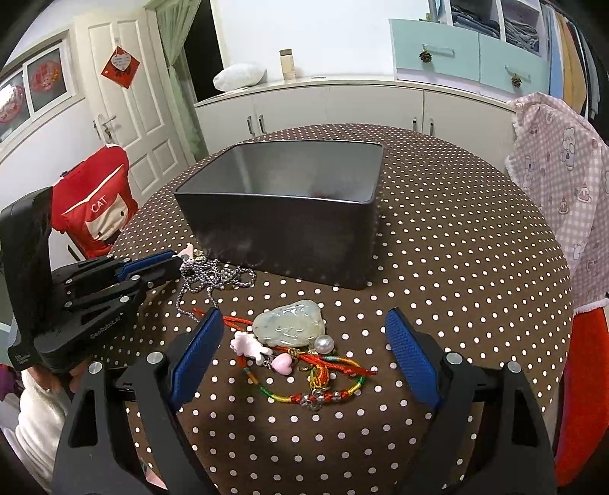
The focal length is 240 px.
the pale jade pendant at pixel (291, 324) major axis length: 4.1 centimetres.
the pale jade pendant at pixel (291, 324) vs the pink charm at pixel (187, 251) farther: The pink charm.
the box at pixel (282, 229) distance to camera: 13.8 centimetres.
